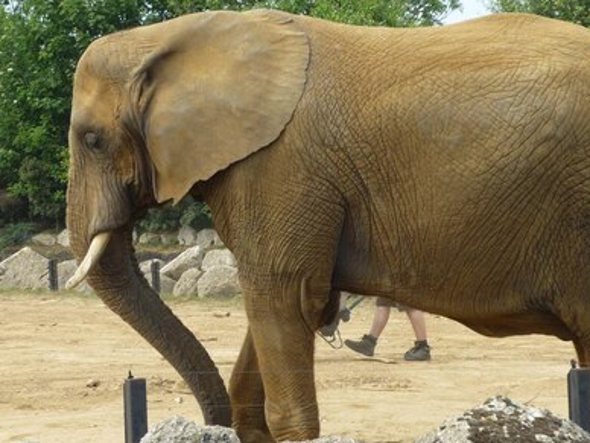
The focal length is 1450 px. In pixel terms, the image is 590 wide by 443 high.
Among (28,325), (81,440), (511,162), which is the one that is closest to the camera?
(511,162)

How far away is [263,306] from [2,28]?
109 feet

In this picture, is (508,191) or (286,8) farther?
(286,8)

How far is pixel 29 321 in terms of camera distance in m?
18.8

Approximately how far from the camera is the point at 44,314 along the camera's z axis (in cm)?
1977

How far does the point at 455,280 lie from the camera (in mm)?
7288

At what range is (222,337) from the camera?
16710 millimetres

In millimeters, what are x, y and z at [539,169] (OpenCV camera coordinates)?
(1180, -250, 7009)

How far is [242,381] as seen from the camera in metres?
8.07

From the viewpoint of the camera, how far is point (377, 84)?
23.7 feet

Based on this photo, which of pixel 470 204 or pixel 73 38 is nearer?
pixel 470 204

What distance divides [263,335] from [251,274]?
31 centimetres

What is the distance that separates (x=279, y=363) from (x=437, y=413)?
11.4 ft

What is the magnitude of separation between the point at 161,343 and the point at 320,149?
1.54m

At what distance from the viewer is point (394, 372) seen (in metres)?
13.1

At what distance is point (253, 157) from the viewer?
7220mm

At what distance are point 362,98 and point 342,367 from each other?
641 centimetres

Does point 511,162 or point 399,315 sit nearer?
point 511,162

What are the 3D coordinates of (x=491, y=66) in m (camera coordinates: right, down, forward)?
(0.97, -0.76, 7.16)

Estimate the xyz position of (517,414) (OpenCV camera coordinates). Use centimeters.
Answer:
(90, 78, 582)

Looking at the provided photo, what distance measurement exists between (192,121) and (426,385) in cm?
542

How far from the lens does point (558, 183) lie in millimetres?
7018

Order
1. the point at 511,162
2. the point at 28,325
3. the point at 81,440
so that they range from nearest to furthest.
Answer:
1. the point at 511,162
2. the point at 81,440
3. the point at 28,325
